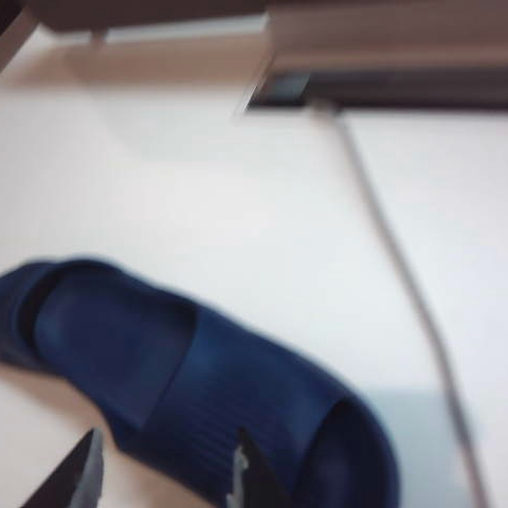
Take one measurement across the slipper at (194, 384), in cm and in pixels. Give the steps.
Real size ≈ 9.4 cm
Edges: (147, 464), (231, 322)
Apparent size = sqrt((231 - 147)^2 + (464 - 322)^2) = 165 px
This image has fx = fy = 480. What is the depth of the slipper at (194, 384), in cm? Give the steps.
Distance from the camera = focal length * real size / apparent size = 480 * 9.4 / 165 = 27.3 cm
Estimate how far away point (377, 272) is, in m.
0.36
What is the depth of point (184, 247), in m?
0.46
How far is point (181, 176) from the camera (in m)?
0.52
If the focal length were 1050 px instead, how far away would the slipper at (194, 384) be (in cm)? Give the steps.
Distance from the camera = focal length * real size / apparent size = 1050 * 9.4 / 165 = 59.8 cm
